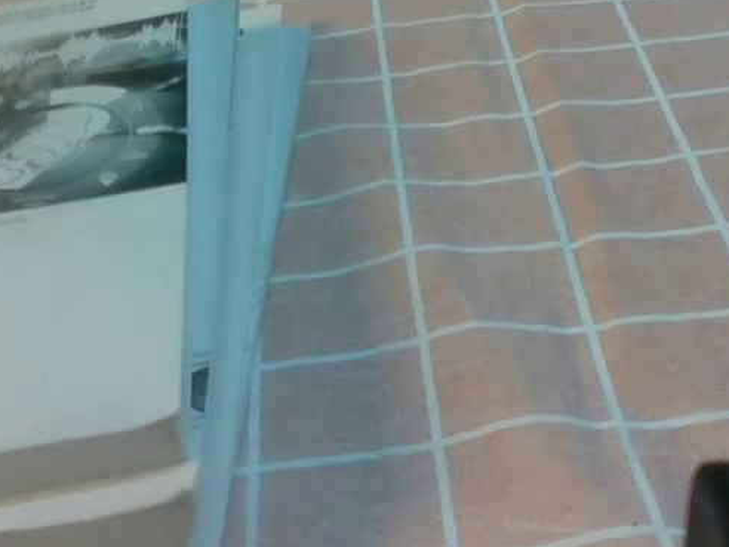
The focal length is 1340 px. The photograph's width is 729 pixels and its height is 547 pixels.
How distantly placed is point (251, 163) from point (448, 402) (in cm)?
11.6

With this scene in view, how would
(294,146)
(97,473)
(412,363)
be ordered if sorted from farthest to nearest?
(294,146) → (412,363) → (97,473)

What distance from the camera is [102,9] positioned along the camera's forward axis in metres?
0.452

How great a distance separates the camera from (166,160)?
14.61 inches

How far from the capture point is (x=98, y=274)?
33.1cm

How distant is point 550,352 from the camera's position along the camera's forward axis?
353 mm

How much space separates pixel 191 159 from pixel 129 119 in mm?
29

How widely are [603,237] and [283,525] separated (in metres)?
0.133

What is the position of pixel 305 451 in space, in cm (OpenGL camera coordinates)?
(-1.4, -4.4, -33.6)

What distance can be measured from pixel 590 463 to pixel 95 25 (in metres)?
0.229

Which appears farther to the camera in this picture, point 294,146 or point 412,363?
point 294,146

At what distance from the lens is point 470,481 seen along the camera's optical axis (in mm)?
321

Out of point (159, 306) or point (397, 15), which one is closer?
point (159, 306)

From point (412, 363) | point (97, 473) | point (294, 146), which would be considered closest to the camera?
point (97, 473)

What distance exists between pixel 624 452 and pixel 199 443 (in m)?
0.100

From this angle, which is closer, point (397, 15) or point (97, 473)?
point (97, 473)

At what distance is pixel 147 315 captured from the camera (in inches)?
12.45

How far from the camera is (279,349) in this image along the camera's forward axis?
36.9cm

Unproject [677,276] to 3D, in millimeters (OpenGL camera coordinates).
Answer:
(86, -1, -368)

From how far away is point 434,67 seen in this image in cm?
48.5

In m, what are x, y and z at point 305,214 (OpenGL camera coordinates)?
(-0.018, 0.019, -0.419)

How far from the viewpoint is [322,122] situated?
1.522ft
